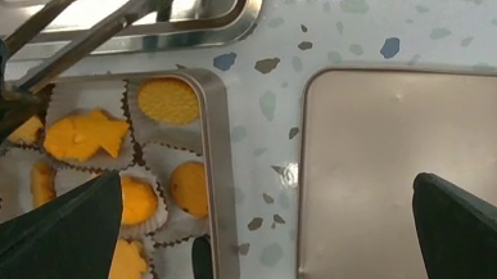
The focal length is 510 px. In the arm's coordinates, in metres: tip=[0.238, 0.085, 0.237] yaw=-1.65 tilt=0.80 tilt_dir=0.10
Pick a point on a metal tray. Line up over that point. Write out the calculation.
Metal tray: pixel (496, 135)
Spot straight below the gripper: (325, 119)
Offset right in the picture ≈ 0.120 m
Offset up in the picture ≈ -0.010 m
Picture right, in the arm's axes = (cos(yaw), sin(yaw)) = (cos(-1.65), sin(-1.65)) = (-0.079, -0.997)
Picture up, in the arm's axes = (-sin(yaw), cos(yaw)) = (0.997, -0.079)
Move = offset right · picture right + offset up · picture up = 0.120 · (-0.079, -0.997) + (-0.010) · (0.997, -0.079) = (-0.019, -0.119) m
Goal = tip + move = (0.238, 0.085) + (-0.019, -0.119) = (0.219, -0.034) m
Distance to move = √((-0.019)² + (-0.119)²) = 0.121 m
Lined up already (within 0.02 m)? 0.121 ≥ 0.02, so no
